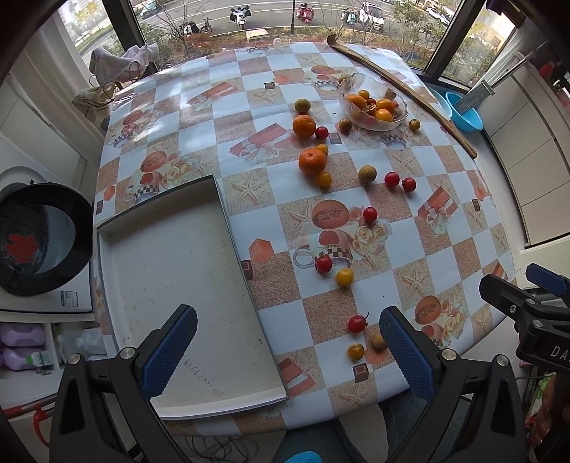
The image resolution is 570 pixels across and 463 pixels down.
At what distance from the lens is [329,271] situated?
0.274 m

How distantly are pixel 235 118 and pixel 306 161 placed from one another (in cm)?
16.1

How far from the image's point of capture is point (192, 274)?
261 mm

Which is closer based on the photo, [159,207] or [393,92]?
[159,207]

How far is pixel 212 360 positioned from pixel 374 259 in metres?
0.250

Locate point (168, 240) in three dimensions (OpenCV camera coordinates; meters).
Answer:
(-0.162, -0.004, 0.270)

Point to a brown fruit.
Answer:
(377, 342)

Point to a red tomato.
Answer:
[357,323]

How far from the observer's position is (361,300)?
0.267m

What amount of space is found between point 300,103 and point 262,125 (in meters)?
0.075

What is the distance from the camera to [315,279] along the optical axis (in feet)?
0.890

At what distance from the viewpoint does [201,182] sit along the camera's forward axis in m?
0.266

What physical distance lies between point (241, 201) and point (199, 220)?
0.063m

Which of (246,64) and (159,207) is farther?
(246,64)

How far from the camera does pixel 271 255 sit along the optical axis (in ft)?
0.904

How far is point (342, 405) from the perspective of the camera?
228 mm

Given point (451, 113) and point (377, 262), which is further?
point (451, 113)

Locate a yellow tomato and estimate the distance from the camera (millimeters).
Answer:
(355, 351), 236 millimeters

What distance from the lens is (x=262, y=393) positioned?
230 millimetres

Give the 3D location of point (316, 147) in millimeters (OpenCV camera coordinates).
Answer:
(43, -139, 294)
